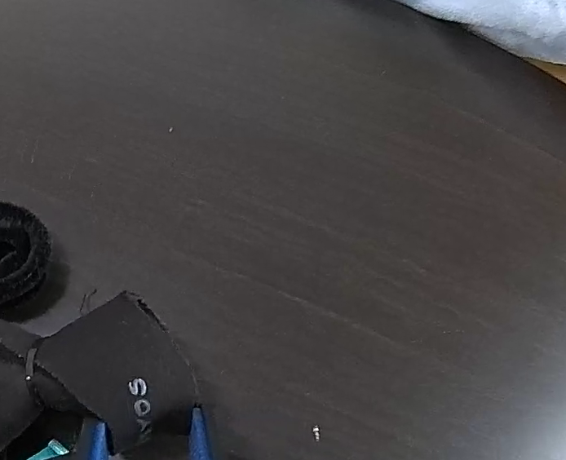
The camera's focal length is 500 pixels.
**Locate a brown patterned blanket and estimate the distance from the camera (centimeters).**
Can't see any brown patterned blanket.

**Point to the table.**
(x=309, y=136)

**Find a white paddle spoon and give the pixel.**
Not in view.

